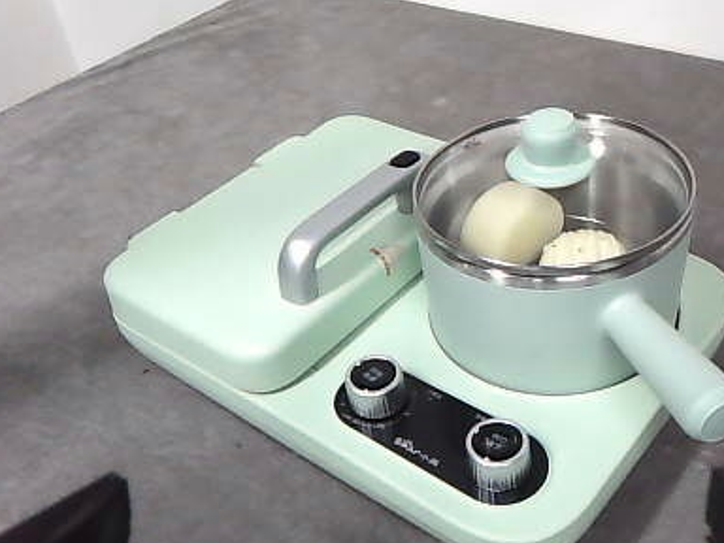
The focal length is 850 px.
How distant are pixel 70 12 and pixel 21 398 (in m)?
1.239

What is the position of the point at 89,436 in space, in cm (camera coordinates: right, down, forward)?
(-18.0, 11.0, 57.6)

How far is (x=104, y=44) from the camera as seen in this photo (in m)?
1.651

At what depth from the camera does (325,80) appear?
94.1 centimetres

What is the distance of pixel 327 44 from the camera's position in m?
1.018

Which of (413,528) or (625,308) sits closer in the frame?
(625,308)

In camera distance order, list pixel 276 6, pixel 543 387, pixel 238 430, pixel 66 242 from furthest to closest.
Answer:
pixel 276 6, pixel 66 242, pixel 238 430, pixel 543 387

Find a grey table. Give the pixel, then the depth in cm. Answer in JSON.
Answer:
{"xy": [42, 223], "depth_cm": 79.3}

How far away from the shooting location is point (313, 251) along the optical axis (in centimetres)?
50.1

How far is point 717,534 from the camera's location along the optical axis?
0.113m

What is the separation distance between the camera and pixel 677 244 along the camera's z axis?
0.434 meters

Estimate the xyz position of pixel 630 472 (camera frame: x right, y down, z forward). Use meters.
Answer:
(0.157, 0.117, 0.486)

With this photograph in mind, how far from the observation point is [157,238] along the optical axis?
586 millimetres

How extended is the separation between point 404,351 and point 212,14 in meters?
0.765

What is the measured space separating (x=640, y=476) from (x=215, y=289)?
0.279 meters

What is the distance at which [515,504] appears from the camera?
1.368 feet

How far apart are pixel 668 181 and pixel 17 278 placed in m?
0.529

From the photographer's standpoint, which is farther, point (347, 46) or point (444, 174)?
point (347, 46)

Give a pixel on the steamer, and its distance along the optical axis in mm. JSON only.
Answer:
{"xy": [540, 319], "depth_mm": 435}
